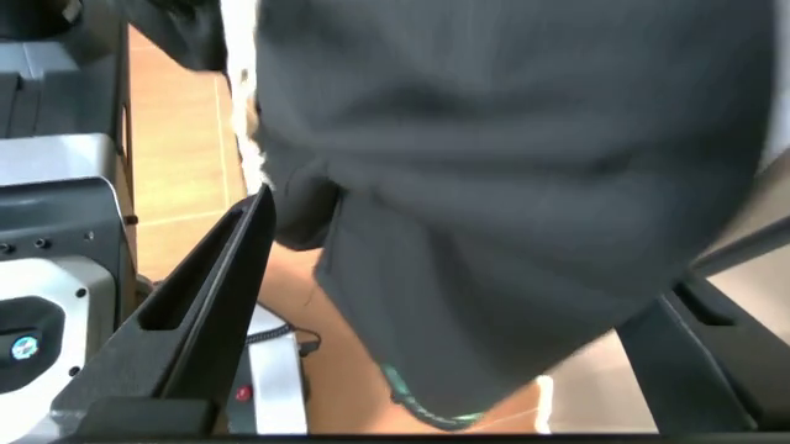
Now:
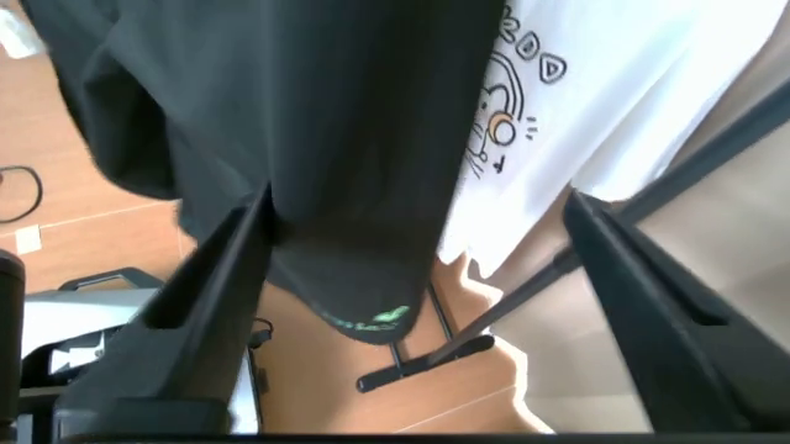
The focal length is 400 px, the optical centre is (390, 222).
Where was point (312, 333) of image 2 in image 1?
[352, 344]
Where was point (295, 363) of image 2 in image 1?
[335, 371]
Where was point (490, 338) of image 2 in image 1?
hidden
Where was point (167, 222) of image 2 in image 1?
hidden
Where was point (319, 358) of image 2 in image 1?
[357, 368]
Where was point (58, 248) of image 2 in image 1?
hidden
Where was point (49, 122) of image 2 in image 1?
hidden
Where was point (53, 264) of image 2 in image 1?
hidden
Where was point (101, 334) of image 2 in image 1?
hidden
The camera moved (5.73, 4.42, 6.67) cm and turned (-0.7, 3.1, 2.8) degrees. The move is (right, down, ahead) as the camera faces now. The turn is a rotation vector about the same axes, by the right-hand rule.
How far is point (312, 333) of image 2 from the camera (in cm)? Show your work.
In image 1: (352, 344)
Lens distortion: small
With the camera's turn undone = (352, 344) rotated by (0.7, -3.1, -2.8) degrees = (336, 342)
Parallax in x = 336 - 312 = 24 px
Pixels from centre = 336 - 390 = -54 px
Depth = (focal length * move right - pixels from centre * move ahead) / parallax = (400 * 5.73 - (-54) * 6.67) / 24 = (2292 - (-360.18)) / 24 = 2652.18 / 24 = 110.5 cm
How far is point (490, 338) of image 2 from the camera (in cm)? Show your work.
In image 1: hidden, so can't triangulate
Depth: about 113.9 cm
